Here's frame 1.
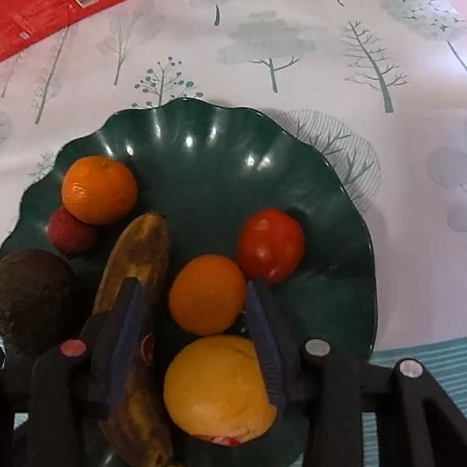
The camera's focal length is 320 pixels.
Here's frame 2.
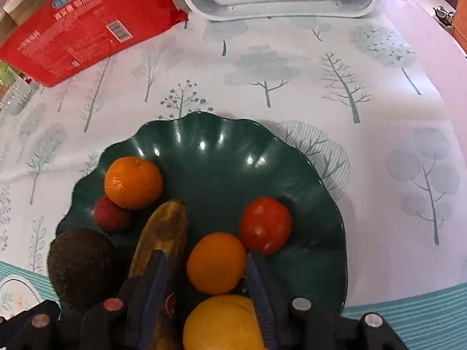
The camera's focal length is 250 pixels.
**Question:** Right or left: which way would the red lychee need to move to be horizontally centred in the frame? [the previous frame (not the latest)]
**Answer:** Right.

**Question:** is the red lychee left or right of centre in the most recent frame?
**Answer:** Left.

